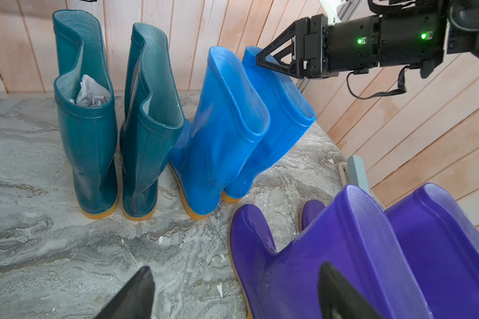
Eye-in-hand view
Prompt: How far do you reckon the outermost teal boot located at (88,125) is from the blue boot located at (216,144)? Tell me briefly.
Response: Around 152 millimeters.

Prompt: Can you estimate how long the outermost teal boot located at (88,125) is? Tell me briefly.
Response: 287 millimeters end to end.

